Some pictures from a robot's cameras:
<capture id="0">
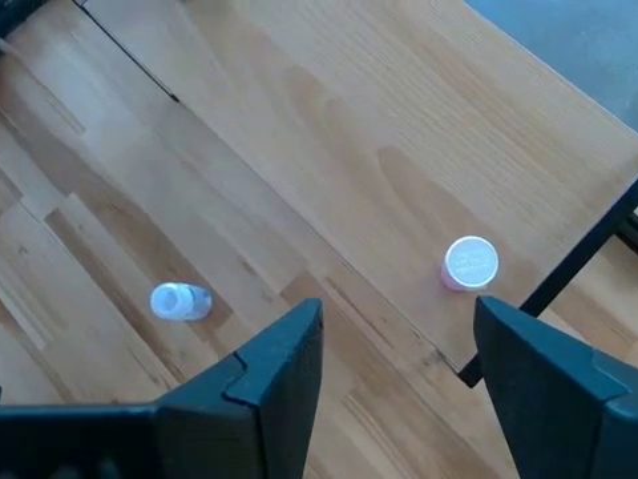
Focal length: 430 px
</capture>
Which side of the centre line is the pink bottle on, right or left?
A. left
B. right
B

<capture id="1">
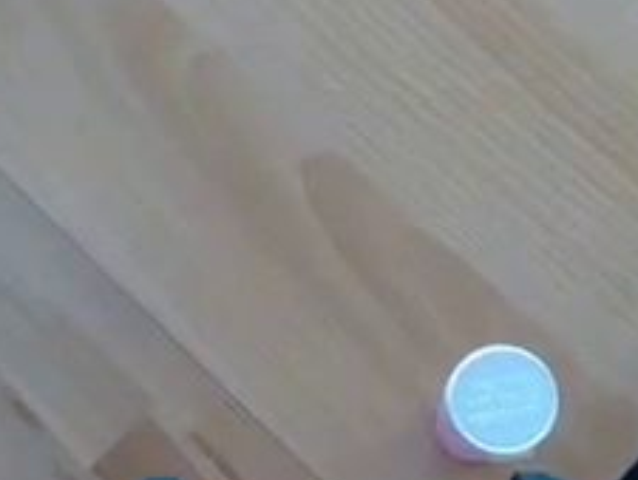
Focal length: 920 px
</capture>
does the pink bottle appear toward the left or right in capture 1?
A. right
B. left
A

